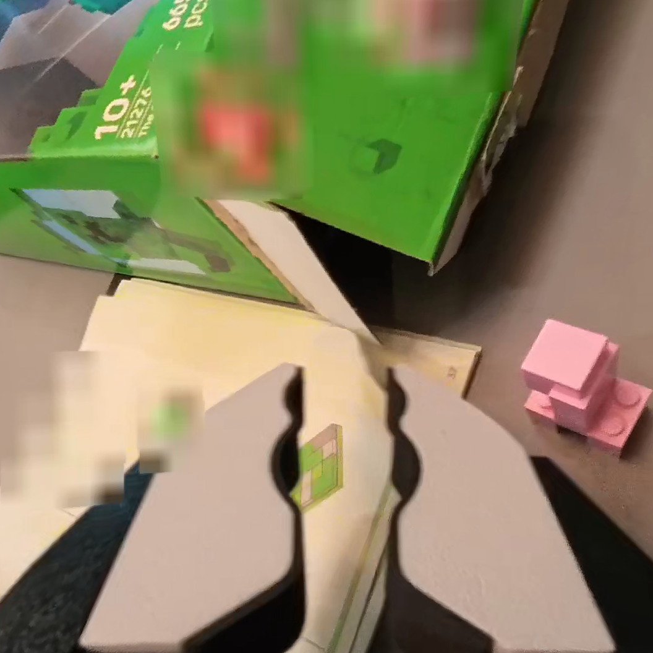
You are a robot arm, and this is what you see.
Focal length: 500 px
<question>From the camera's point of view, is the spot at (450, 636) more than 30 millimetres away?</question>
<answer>Yes</answer>
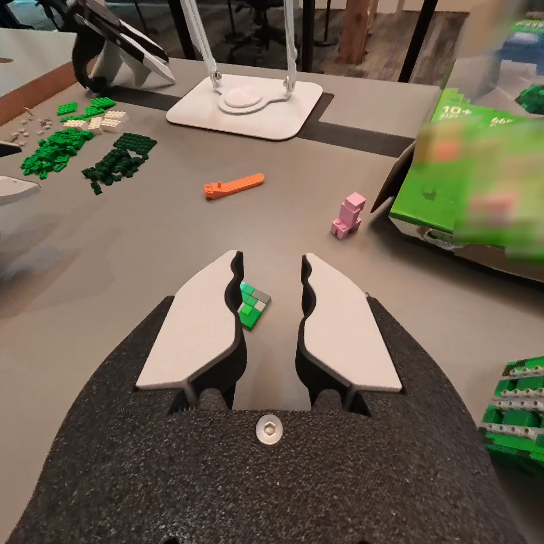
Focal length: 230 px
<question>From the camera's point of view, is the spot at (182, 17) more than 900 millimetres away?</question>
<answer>Yes</answer>
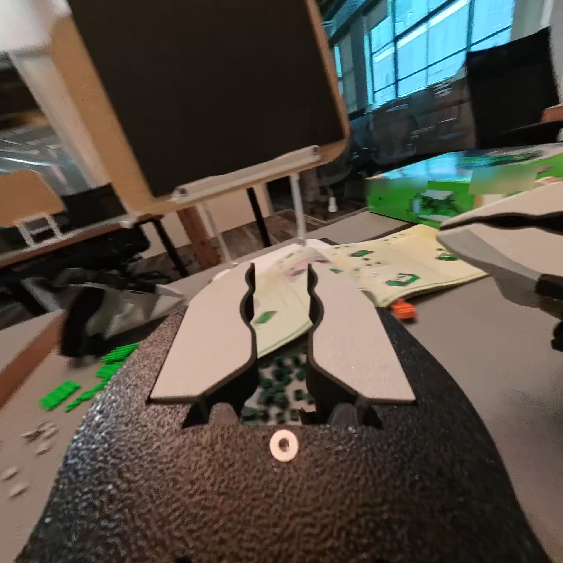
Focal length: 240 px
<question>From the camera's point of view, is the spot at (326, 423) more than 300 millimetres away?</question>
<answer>No</answer>
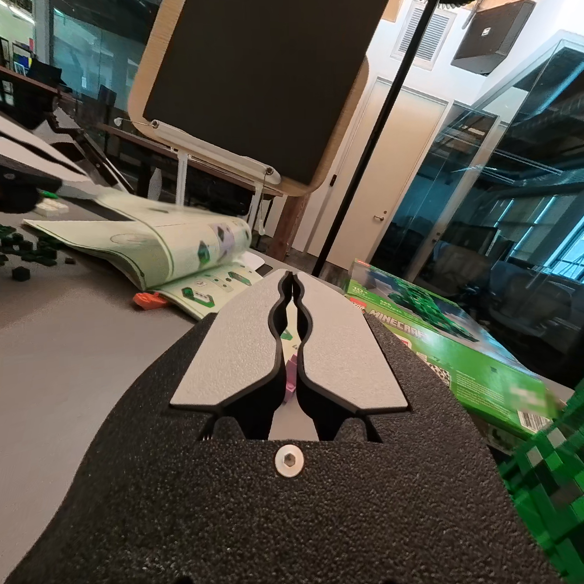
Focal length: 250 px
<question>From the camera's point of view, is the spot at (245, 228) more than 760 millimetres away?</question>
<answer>No</answer>
